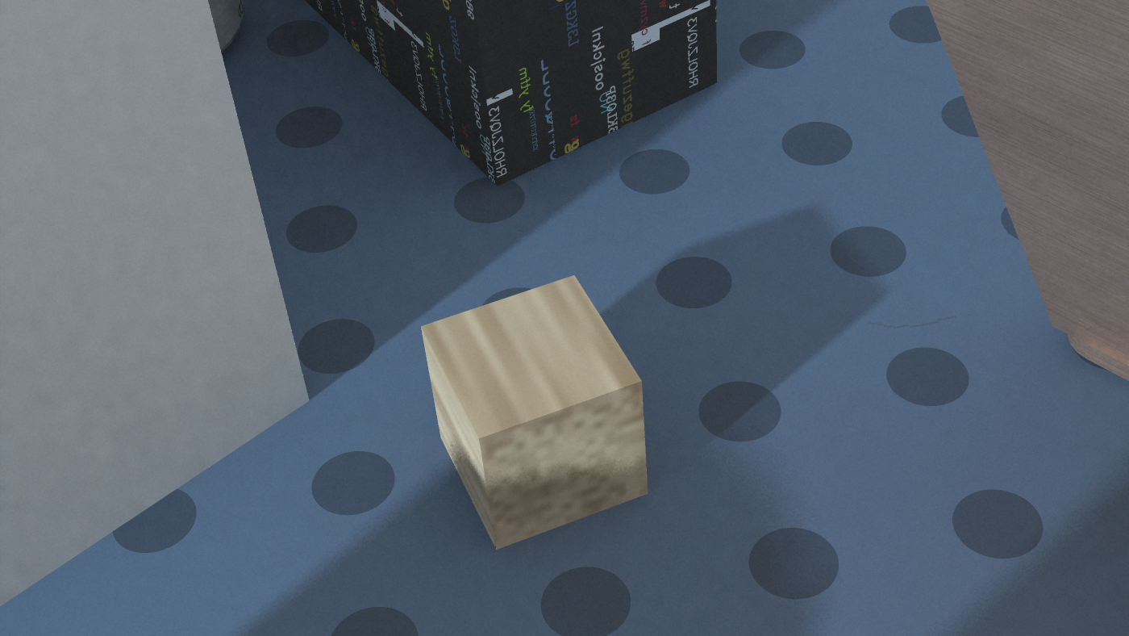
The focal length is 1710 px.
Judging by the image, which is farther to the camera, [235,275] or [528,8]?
[528,8]

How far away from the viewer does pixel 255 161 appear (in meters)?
0.42

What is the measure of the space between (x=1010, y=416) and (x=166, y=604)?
172 mm

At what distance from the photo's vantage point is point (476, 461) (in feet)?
1.05

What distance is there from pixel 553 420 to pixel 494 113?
106 millimetres

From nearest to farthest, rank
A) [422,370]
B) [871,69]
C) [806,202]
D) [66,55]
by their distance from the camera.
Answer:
1. [66,55]
2. [422,370]
3. [806,202]
4. [871,69]

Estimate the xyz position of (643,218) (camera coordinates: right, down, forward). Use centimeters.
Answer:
(1.8, -2.3, 40.0)

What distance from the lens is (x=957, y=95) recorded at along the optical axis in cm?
42.5

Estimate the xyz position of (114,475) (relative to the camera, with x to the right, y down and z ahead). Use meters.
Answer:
(-0.088, 0.031, 0.335)

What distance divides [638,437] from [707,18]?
13.4cm

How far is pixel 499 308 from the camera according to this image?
1.096ft

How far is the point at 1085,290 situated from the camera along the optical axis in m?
0.32

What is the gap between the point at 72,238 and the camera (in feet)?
0.98

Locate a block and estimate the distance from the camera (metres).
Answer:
(537, 410), 0.314 metres

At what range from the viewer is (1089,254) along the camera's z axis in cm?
30.2

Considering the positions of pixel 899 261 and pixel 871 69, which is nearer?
pixel 899 261

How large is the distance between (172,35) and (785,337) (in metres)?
0.15

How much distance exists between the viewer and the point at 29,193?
0.29 meters
